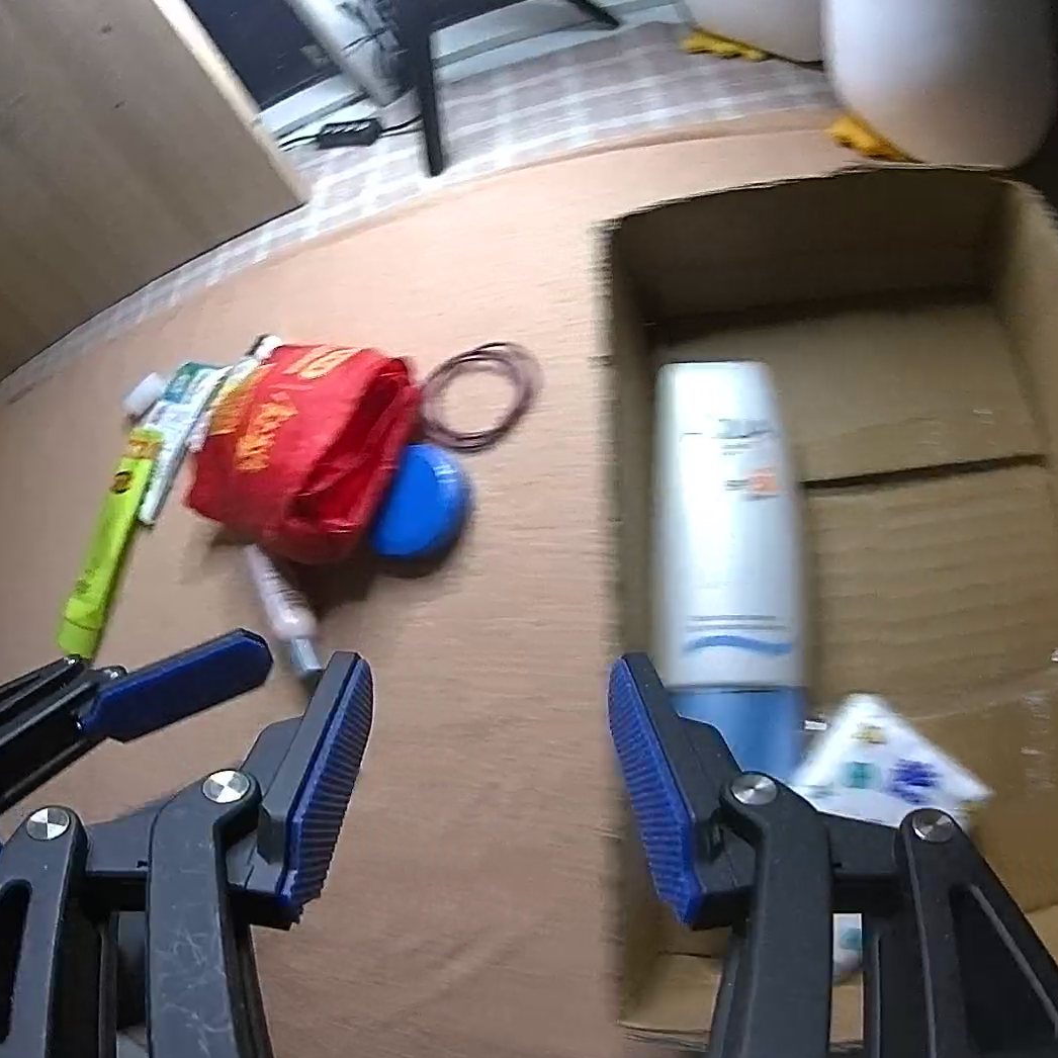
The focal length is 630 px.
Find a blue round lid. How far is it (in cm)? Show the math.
Location: (425, 506)
Edge pixels: (403, 557), (447, 453)
Apparent size = sqrt((447 - 403)^2 + (557 - 453)^2) = 113 px
True size: about 4.7 cm
Depth = focal length * true size / apparent size = 630 * 4.7 / 113 = 26.2 cm
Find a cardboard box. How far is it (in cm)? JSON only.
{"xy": [992, 524], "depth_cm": 16.7}
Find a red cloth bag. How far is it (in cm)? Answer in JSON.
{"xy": [301, 451], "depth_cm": 24.8}
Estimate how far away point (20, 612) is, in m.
0.40
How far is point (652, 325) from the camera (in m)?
0.25
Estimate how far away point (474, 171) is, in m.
0.34
